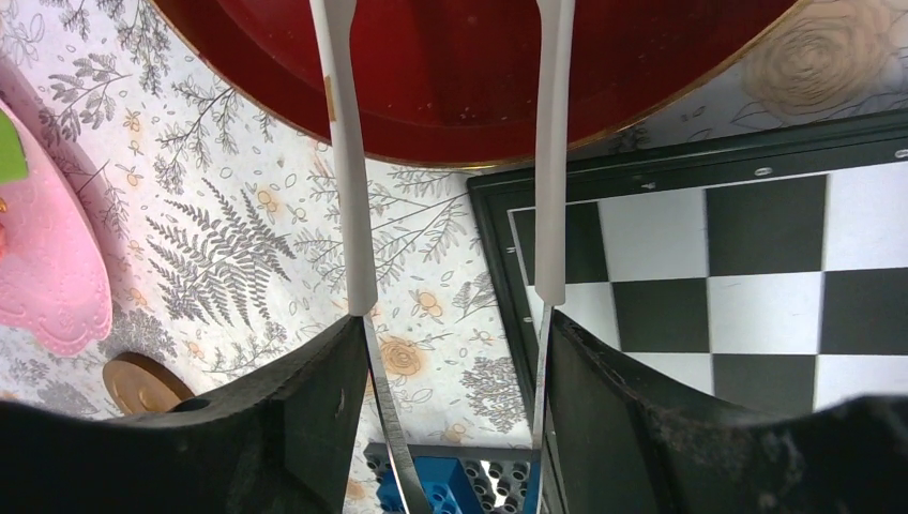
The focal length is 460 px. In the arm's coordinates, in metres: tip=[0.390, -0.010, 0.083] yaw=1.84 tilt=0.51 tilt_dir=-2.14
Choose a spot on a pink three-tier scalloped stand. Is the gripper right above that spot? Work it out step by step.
Pink three-tier scalloped stand: at (55, 286)
Going straight down, the gripper lands at: (505, 243)
Error right in the picture ≈ -0.391 m
Error up in the picture ≈ -0.114 m
Picture right, in the arm's axes = (cos(yaw), sin(yaw)) = (cos(1.84), sin(1.84)) = (-0.266, 0.964)
Picture up, in the arm's axes = (-sin(yaw), cos(yaw)) = (-0.964, -0.266)
Move = error right * picture right + error up * picture up = -0.391 * (-0.266, 0.964) + (-0.114) * (-0.964, -0.266) = (0.214, -0.347) m
Target = tip + move = (0.390, -0.010) + (0.214, -0.347) = (0.604, -0.357) m
Length of the move = sqrt(0.214^2 + (-0.347)^2) = 0.408 m
Lined up (within 0.02 m)? 0.408 >= 0.02, so no
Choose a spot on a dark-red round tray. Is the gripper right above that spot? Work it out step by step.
Dark-red round tray: at (445, 53)
Going straight down, the gripper lands at: (505, 243)
Error right in the picture ≈ -0.032 m
Error up in the picture ≈ 0.072 m
Picture right, in the arm's axes = (cos(yaw), sin(yaw)) = (cos(1.84), sin(1.84)) = (-0.266, 0.964)
Picture up, in the arm's axes = (-sin(yaw), cos(yaw)) = (-0.964, -0.266)
Move = error right * picture right + error up * picture up = -0.032 * (-0.266, 0.964) + 0.072 * (-0.964, -0.266) = (-0.061, -0.050) m
Target = tip + move = (0.390, -0.010) + (-0.061, -0.050) = (0.329, -0.060) m
Length of the move = sqrt((-0.061)^2 + (-0.050)^2) = 0.079 m
Lined up (within 0.02 m)? 0.079 >= 0.02, so no
